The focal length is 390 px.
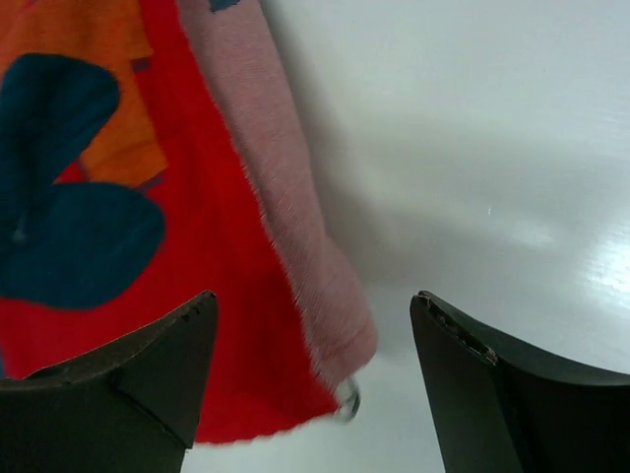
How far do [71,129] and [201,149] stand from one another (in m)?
0.076

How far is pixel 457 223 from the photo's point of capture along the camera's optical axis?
0.865 ft

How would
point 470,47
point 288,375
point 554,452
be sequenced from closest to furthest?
1. point 554,452
2. point 288,375
3. point 470,47

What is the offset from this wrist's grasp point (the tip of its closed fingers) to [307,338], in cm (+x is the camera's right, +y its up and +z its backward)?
(-0.4, -2.5, -3.9)

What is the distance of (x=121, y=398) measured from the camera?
75 mm

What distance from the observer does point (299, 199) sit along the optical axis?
214 millimetres

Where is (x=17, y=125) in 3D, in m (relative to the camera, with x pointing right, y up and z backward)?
(-0.167, 0.062, -0.211)

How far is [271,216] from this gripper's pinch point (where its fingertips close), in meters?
0.066

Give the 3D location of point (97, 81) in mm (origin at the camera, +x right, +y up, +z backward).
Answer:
(-125, 89, -216)

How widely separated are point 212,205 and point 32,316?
0.376ft

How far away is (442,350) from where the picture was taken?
113 millimetres

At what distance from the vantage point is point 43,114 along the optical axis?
0.214m

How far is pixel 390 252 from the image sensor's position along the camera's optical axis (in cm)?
28.9

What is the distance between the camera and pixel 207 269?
19.6cm

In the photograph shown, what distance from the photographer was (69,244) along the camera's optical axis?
0.206m

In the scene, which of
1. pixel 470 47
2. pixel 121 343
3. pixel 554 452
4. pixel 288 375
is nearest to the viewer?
pixel 554 452

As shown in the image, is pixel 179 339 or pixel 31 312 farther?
pixel 31 312

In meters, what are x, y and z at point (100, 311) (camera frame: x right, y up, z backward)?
(-0.115, -0.038, -0.201)

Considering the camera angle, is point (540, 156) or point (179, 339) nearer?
point (179, 339)

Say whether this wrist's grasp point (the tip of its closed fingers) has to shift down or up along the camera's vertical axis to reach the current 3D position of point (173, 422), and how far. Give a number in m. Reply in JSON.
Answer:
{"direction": "down", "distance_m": 0.025}

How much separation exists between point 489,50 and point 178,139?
203 millimetres

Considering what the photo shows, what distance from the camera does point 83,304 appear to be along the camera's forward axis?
7.99 inches

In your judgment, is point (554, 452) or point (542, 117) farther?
point (542, 117)

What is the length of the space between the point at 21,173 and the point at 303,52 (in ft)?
0.741

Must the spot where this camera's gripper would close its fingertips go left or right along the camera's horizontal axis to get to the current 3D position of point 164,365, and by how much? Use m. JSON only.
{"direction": "left", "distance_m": 0.036}

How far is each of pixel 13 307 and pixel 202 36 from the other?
0.609ft

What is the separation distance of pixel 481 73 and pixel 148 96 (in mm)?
208
